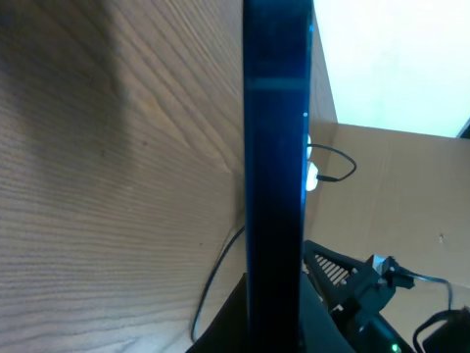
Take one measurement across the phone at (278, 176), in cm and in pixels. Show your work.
True size: about 1.0 cm
Edges: (245, 176), (305, 176)
Size in the image = 305 - 245 = 60 px
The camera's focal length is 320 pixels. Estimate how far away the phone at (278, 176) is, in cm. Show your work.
Depth = focal length * true size / size in the image = 320 * 1.0 / 60 = 5.3 cm
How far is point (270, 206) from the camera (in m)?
0.055
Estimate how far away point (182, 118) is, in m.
0.281
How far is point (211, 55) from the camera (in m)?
0.303
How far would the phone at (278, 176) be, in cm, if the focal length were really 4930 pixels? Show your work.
Depth = focal length * true size / size in the image = 4930 * 1.0 / 60 = 82.2 cm
